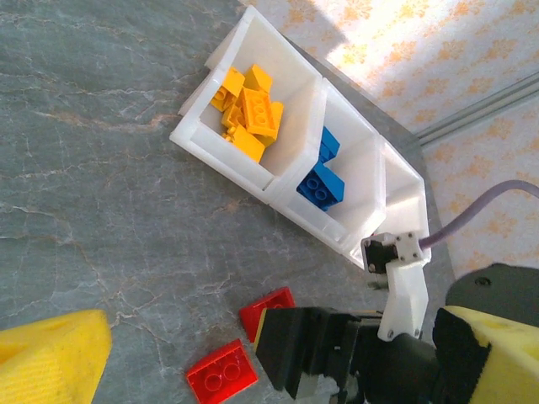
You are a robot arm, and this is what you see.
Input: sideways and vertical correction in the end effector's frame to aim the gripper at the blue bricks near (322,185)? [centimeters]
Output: 6 centimeters right, 7 centimeters down.
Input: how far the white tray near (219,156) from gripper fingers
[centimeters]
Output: 24 centimeters.
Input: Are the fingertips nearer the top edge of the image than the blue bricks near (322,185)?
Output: No.
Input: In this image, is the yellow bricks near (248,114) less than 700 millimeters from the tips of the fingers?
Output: Yes.
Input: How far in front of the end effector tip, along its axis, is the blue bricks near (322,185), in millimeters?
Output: 277 millimeters.
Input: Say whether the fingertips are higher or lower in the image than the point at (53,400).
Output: Higher.
